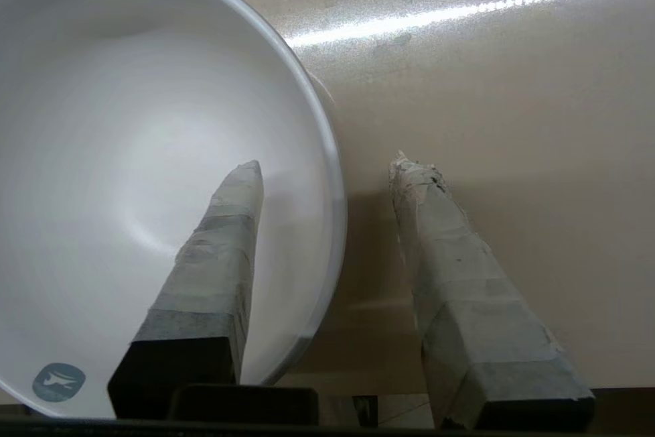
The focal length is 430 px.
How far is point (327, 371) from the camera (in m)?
0.173
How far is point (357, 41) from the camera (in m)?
0.142
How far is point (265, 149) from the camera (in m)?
0.135
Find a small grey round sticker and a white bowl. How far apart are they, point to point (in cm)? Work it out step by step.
Small grey round sticker: pixel (59, 381), depth ≈ 11.8 cm
White bowl: pixel (106, 82), depth ≈ 12.9 cm
Offset across the image ≈ 8.5 cm
Depth offset = 12.9 - 11.8 = 1.1 cm
Straight-line distance = sqrt(offset across the image^2 + depth offset^2) = sqrt(8.5^2 + 1.1^2) = 8.6 cm
